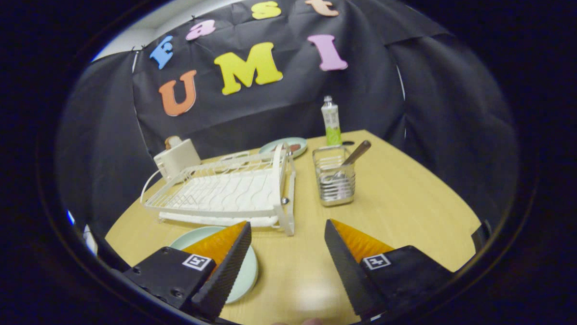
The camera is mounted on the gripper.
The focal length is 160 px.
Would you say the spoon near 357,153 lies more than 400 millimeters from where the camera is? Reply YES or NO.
NO.
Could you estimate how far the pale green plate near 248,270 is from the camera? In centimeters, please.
Maybe 16.7 centimeters.
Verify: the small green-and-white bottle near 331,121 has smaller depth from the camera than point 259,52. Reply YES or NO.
YES.
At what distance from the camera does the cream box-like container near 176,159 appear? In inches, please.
21.1 inches, roughly.
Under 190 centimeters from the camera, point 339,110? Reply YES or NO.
YES.
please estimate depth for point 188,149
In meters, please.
Around 0.629 meters.
